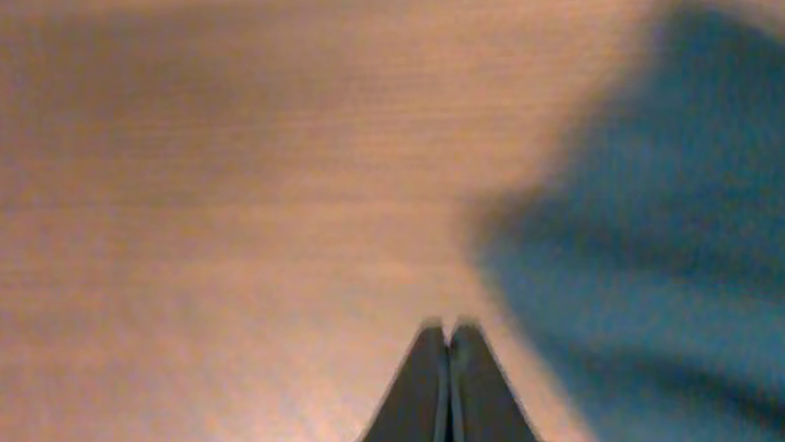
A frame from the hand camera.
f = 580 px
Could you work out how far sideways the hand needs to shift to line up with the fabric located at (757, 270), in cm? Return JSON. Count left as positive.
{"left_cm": -8.9}

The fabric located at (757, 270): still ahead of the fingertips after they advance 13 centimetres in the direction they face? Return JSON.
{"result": false}

